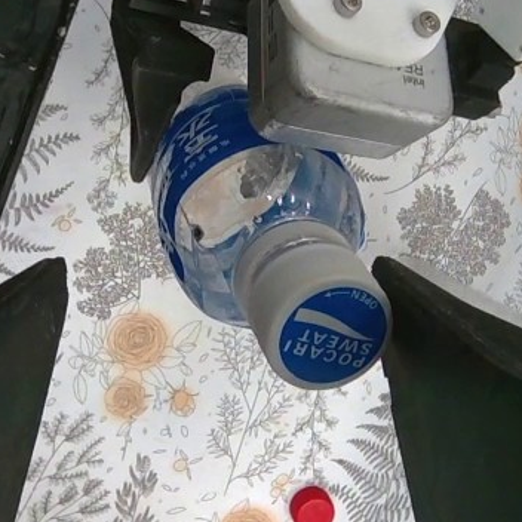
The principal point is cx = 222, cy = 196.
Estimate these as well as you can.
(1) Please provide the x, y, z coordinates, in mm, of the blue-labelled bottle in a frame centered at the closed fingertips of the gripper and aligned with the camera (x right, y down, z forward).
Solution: [11, -13, 3]
